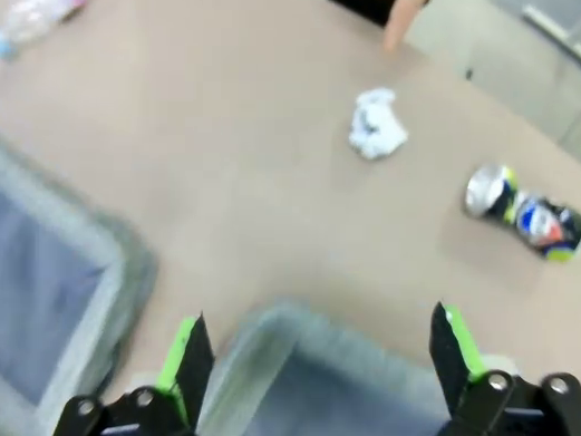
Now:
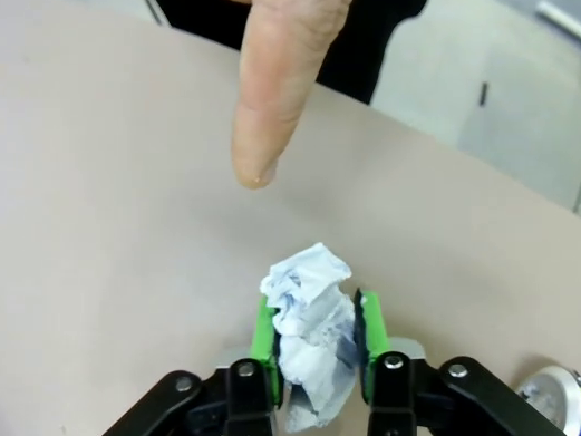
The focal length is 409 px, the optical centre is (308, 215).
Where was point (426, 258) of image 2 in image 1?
[429, 108]
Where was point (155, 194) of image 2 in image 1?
[304, 64]
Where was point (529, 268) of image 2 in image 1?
[478, 122]
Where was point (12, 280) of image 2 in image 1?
[212, 99]
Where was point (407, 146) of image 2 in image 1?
[421, 60]
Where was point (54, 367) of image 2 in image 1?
[236, 144]
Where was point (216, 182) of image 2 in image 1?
[335, 63]
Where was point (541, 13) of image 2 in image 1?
[526, 17]
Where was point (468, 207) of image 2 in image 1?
[449, 90]
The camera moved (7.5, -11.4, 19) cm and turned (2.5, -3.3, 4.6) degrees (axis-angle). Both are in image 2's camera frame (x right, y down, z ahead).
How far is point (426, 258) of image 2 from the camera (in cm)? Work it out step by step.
Match in image 1: (429, 108)
Lens distortion: too large to triangulate
Depth ≈ 17.4 cm
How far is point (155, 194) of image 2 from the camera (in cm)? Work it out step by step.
Match in image 1: (304, 64)
Lens distortion: too large to triangulate
Depth ≈ 17.5 cm
